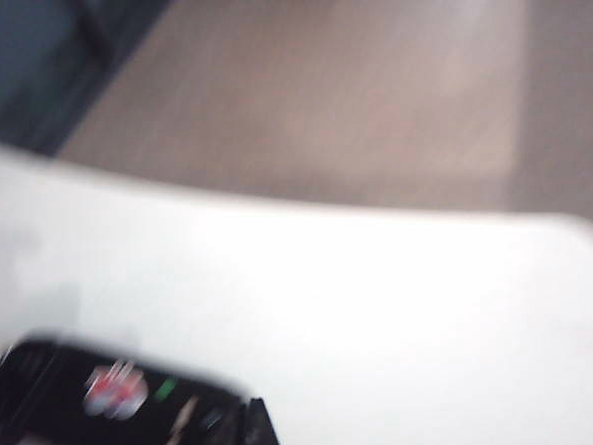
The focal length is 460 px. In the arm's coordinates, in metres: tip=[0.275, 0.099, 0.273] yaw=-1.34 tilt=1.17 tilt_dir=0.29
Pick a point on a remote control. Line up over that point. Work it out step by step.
Remote control: pixel (96, 413)
Where the gripper would land: below the image
Gap right in the image ~ -0.172 m
Gap up in the image ~ 0.064 m
Image right, in the arm's axes = (cos(yaw), sin(yaw)) = (cos(-1.34), sin(-1.34)) = (0.229, -0.973)
Image up, in the arm's axes = (-sin(yaw), cos(yaw)) = (0.973, 0.229)
Move = gap right * image right + gap up * image up = -0.172 * (0.229, -0.973) + 0.064 * (0.973, 0.229) = (0.023, 0.182) m
Target = tip + move = (0.275, 0.099) + (0.023, 0.182) = (0.298, 0.281) m
Distance to move = sqrt(0.023**2 + 0.182**2) = 0.183 m
Lined up before moving (within 0.02 m)? 0.183 >= 0.02, so no
